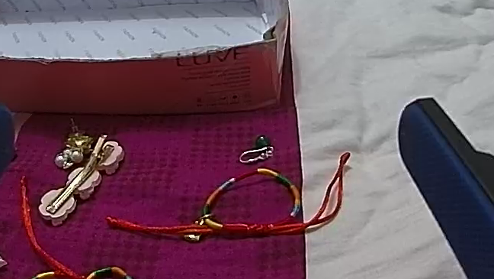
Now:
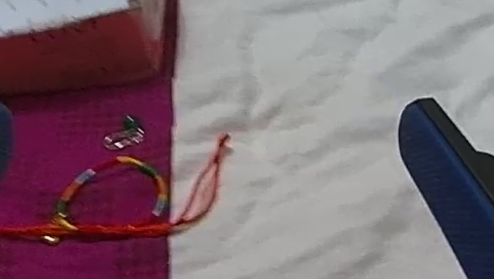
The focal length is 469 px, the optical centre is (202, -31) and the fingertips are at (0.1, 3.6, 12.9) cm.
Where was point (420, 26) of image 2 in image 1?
out of view
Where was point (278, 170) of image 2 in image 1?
[391, 184]
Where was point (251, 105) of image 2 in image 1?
[363, 132]
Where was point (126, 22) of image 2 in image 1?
[262, 56]
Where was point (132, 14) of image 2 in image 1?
[268, 48]
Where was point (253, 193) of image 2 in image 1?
[371, 201]
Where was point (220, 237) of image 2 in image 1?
[347, 235]
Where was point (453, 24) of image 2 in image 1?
out of view
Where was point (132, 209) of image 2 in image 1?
[269, 212]
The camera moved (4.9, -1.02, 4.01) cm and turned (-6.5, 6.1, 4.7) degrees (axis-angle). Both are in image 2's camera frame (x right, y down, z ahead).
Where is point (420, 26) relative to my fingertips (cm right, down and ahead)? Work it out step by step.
Match in image 1: out of view, so can't triangulate
Depth by eye ≈ 26.1 cm
Right of the camera ≈ 13.2 cm
Down from the camera ≈ 3.5 cm
From the fingertips = (right, down, depth) - fingertips = (13.2, 3.5, 26.1) - (0.1, 3.6, 12.9) = (13.1, -0.1, 13.2) cm
Would closing now pinch that exact spot? no
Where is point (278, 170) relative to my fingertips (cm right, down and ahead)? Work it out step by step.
Match in image 1: (391, 184)
Lens distortion: too large to triangulate
Depth by eye ≈ 19.2 cm
Right of the camera ≈ 3.3 cm
Down from the camera ≈ 8.9 cm
From the fingertips = (right, down, depth) - fingertips = (3.3, 8.9, 19.2) - (0.1, 3.6, 12.9) = (3.2, 5.3, 6.3) cm
Would closing now pinch that exact spot? no
